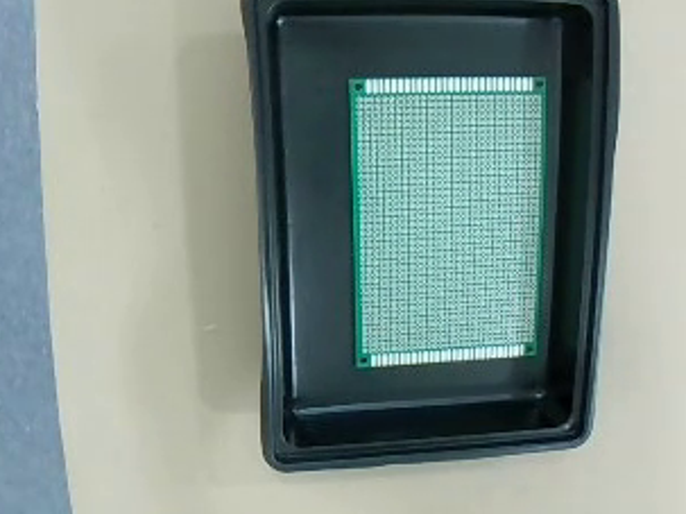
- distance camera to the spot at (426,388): 0.347 m
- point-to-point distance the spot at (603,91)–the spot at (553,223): 0.063 m
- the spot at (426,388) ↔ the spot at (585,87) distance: 0.143 m
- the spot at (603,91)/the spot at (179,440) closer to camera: the spot at (603,91)
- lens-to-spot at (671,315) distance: 0.357 m
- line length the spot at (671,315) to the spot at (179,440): 0.230 m
